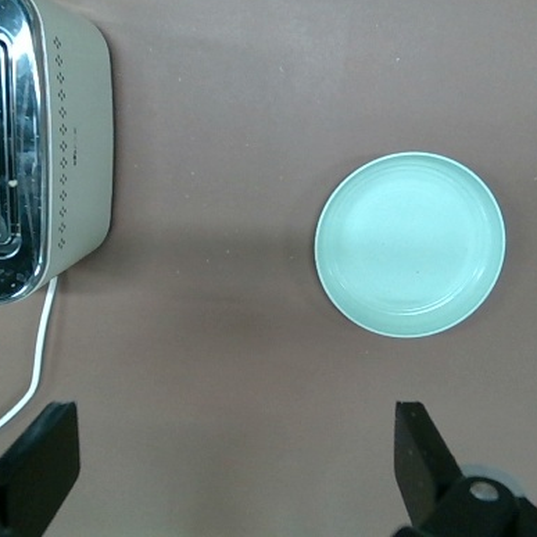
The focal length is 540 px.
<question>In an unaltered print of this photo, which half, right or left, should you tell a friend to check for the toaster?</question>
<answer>left</answer>
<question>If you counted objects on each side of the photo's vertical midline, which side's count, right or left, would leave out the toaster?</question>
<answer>right</answer>
